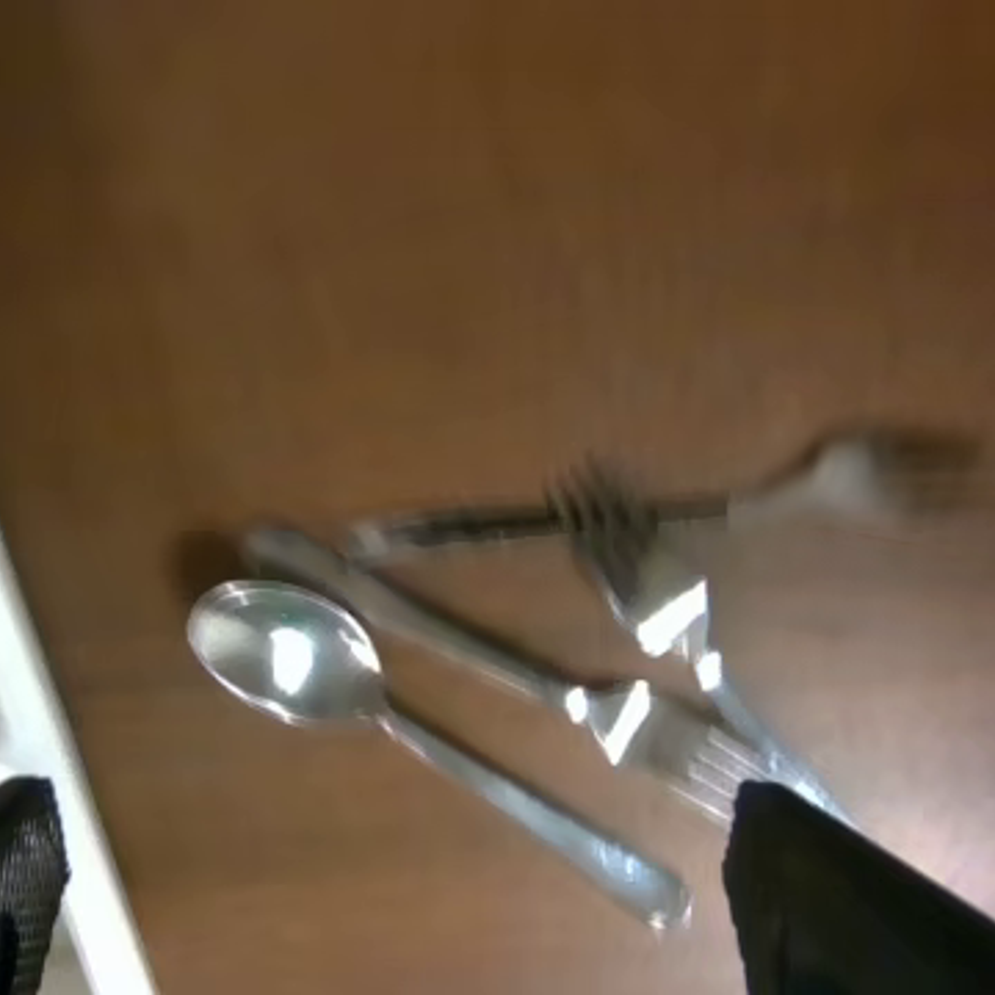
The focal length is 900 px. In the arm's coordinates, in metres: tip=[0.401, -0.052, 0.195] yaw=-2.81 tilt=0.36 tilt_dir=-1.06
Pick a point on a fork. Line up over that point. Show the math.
Fork: pixel (634, 556)
Spot straight below the gripper: (427, 553)
Offset right in the image ~ 0.066 m
Offset up in the image ~ -0.001 m
Image right, in the arm's axes = (cos(yaw), sin(yaw)) = (cos(-2.81), sin(-2.81)) = (-0.946, -0.326)
Image up, in the arm's axes = (-sin(yaw), cos(yaw)) = (0.326, -0.946)
Move = offset right * image right + offset up * image up = 0.066 * (-0.946, -0.326) + (-0.001) * (0.326, -0.946) = (-0.063, -0.021) m
Target = tip + move = (0.401, -0.052) + (-0.063, -0.021) = (0.338, -0.073) m
Distance to move = sqrt((-0.063)**2 + (-0.021)**2) = 0.066 m
Lined up before the move (within 0.02 m)? 0.066 >= 0.02, so no
